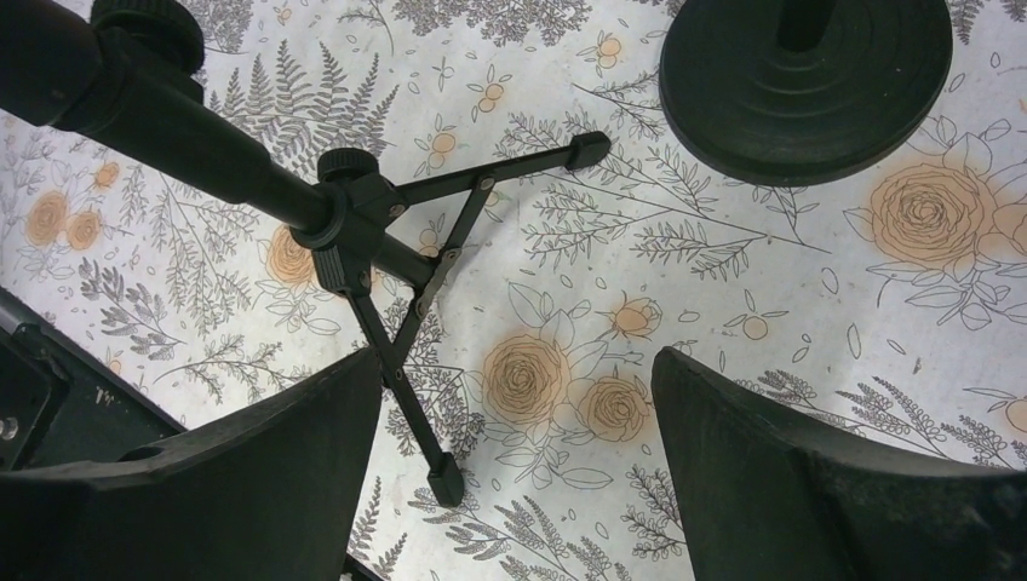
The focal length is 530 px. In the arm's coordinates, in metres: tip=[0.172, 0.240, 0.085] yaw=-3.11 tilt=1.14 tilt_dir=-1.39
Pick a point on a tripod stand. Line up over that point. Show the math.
Tripod stand: at (97, 81)
Where the gripper would land: (577, 382)
Offset right in the picture ≈ -0.054 m
Offset up in the picture ≈ 0.045 m
Picture right, in the arm's axes = (cos(yaw), sin(yaw)) = (cos(-3.11), sin(-3.11)) = (-1.000, -0.032)
Picture up, in the arm's axes = (-sin(yaw), cos(yaw)) = (0.032, -1.000)
Move = offset right * picture right + offset up * picture up = -0.054 * (-1.000, -0.032) + 0.045 * (0.032, -1.000) = (0.055, -0.043) m
Target = tip + move = (0.172, 0.240) + (0.055, -0.043) = (0.227, 0.197) m
Distance to move = sqrt(0.055^2 + (-0.043)^2) = 0.070 m
Already lined up (within 0.02 m)? 0.070 >= 0.02, so no
